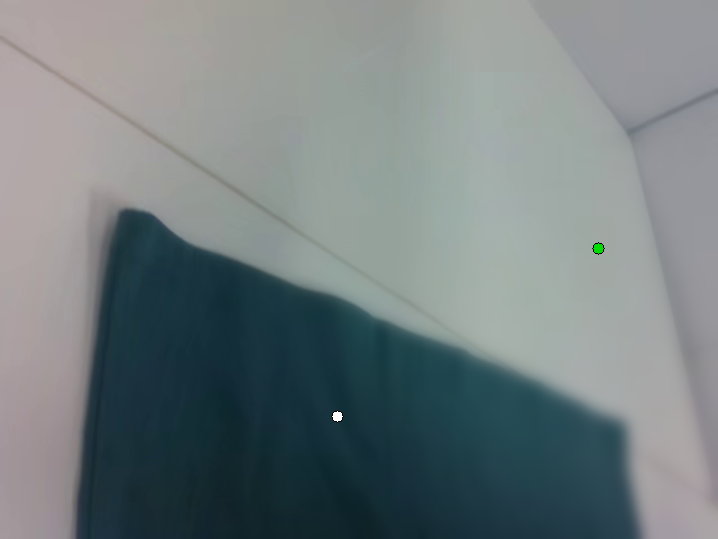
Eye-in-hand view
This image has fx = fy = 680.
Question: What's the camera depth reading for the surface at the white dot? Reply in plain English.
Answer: From the look of it, the surface at the white dot is 355mm from the camera.

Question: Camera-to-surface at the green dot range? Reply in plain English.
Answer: Looking through the camera, the surface at the green dot is about 792mm away.

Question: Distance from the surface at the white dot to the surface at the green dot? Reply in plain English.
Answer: Between the surface at the green dot and the surface at the white dot, the distance is 535mm.

